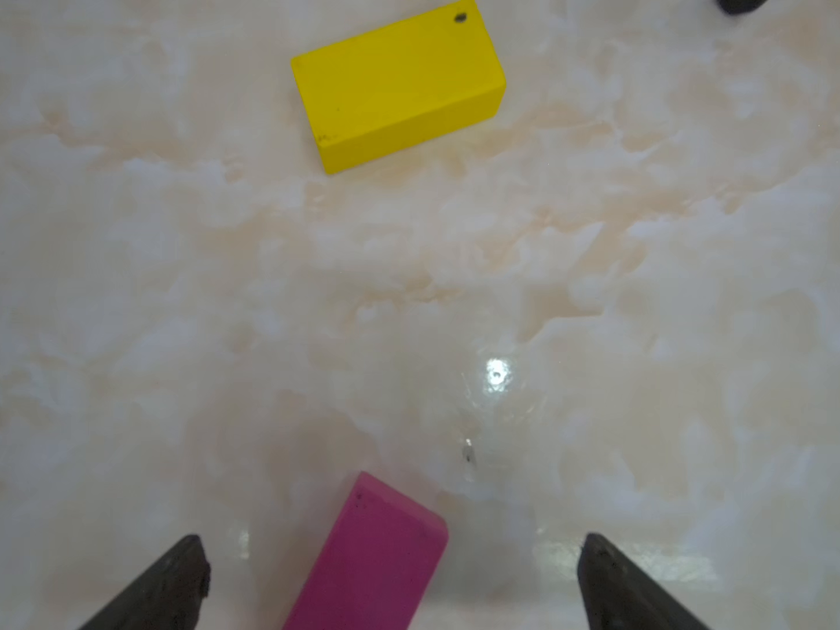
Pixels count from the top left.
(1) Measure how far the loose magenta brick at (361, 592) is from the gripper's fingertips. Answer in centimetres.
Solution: Approximately 1.6 centimetres.
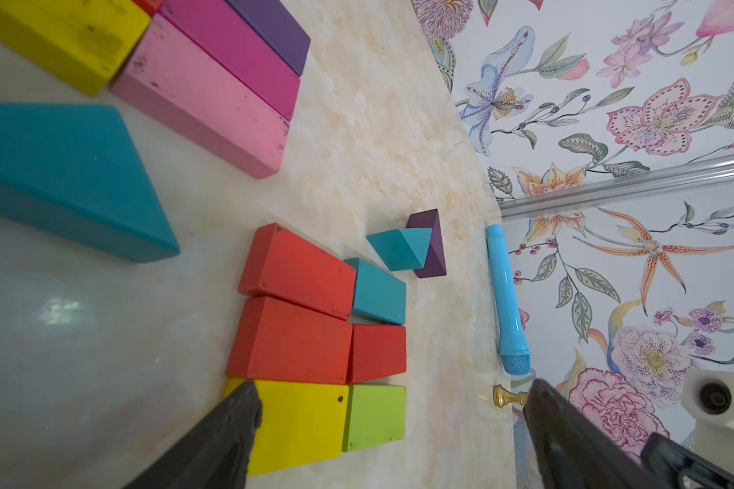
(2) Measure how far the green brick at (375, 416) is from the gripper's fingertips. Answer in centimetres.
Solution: Approximately 9.3 centimetres.
